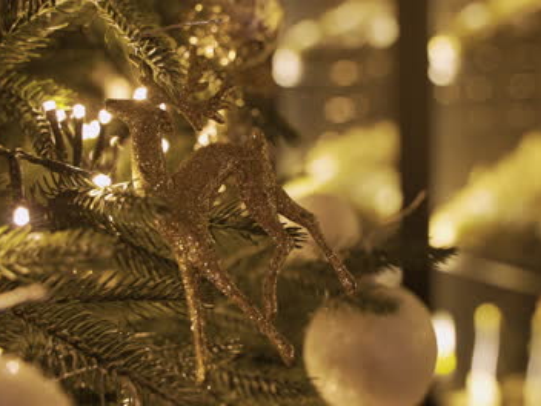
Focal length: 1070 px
Query: hey which is further back, the golden glitter reindeer ornament at (199, 208) or point (88, 43)
Result: Point (88, 43)
Query: hey which is further back, point (381, 342) or point (34, 331)
Result: Point (381, 342)
Query: Estimate the distance from the camera to point (154, 288). I need it in cm.
Result: 49.7 centimeters
